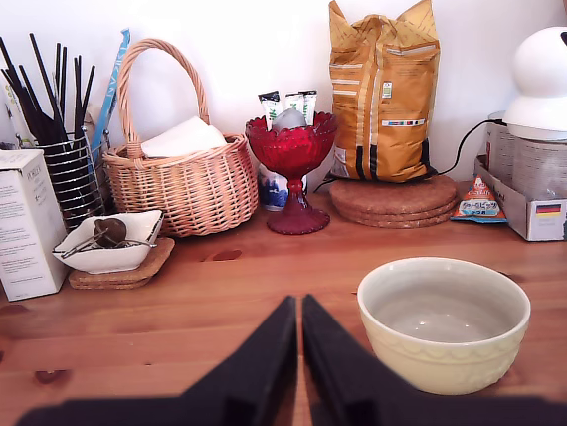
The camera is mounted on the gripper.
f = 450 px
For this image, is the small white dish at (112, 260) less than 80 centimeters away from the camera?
yes
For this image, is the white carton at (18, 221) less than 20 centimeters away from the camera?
no
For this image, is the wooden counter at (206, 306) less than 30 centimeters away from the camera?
no
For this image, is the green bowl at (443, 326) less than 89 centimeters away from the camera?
yes
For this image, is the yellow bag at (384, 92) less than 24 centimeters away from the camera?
no
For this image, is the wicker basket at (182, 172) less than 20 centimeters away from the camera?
no
